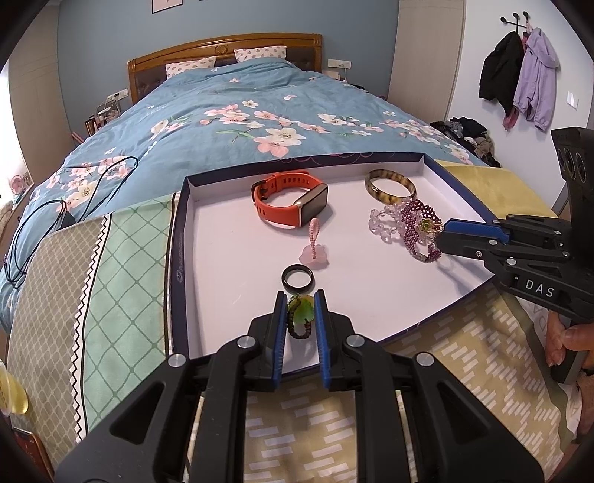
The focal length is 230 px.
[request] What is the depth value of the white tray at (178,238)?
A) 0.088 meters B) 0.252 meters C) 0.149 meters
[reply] C) 0.149 meters
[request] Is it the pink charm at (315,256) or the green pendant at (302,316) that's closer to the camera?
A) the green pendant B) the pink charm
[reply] A) the green pendant
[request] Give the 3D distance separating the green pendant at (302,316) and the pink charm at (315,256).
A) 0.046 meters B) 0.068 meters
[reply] A) 0.046 meters
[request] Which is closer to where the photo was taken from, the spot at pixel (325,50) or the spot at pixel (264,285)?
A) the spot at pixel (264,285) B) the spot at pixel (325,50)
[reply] A) the spot at pixel (264,285)
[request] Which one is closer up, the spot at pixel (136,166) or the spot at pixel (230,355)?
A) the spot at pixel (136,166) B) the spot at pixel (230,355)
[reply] B) the spot at pixel (230,355)
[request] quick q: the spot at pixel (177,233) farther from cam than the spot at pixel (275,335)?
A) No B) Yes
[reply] B) Yes
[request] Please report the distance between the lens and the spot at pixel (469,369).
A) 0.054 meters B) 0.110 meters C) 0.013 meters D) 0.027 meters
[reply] B) 0.110 meters
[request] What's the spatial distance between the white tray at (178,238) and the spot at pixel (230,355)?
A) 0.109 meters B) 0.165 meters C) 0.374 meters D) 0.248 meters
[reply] A) 0.109 meters
